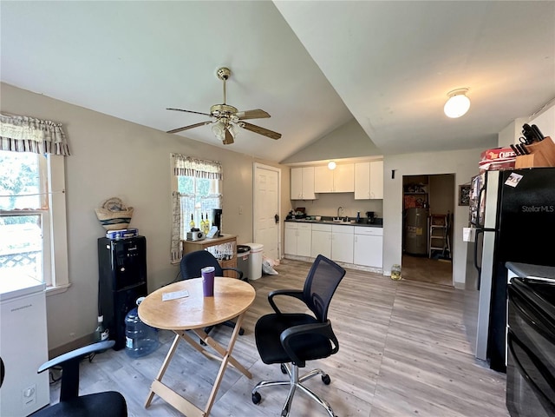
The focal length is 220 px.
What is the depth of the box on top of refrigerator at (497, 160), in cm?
206.6
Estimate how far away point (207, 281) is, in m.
1.684
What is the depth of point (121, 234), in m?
2.258
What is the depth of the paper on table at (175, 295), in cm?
171.9
